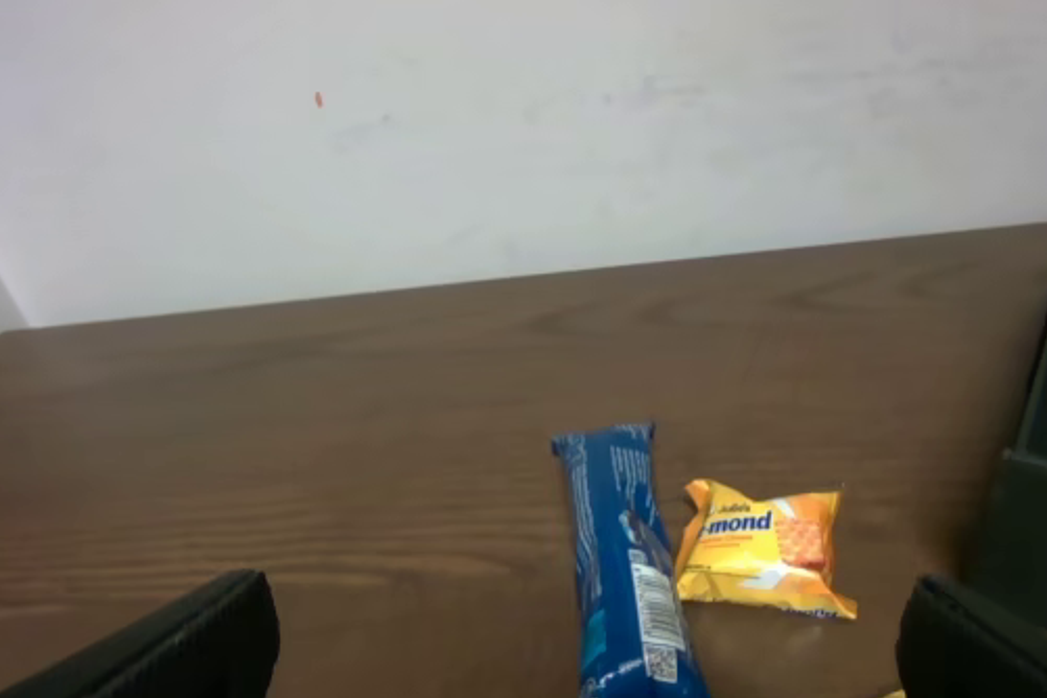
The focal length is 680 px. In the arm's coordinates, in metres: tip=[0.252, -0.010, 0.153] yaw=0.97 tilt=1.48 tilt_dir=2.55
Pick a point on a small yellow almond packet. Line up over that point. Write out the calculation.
Small yellow almond packet: at (755, 552)
Going straight down, the gripper lands: below the image
Offset right in the image ≈ 0.059 m
Offset up in the image ≈ 0.135 m
Image right, in the arm's axes = (cos(yaw), sin(yaw)) = (cos(0.97), sin(0.97)) = (0.565, 0.825)
Image up, in the arm's axes = (-sin(yaw), cos(yaw)) = (-0.825, 0.565)
Move = offset right × image right + offset up × image up = 0.059 × (0.565, 0.825) + 0.135 × (-0.825, 0.565) = (-0.078, 0.125) m
Target = tip + move = (0.252, -0.010) + (-0.078, 0.125) = (0.174, 0.115) m
Distance to move = √((-0.078)² + 0.125²) = 0.147 m
Lined up already (within 0.02 m)? 0.147 ≥ 0.02, so no
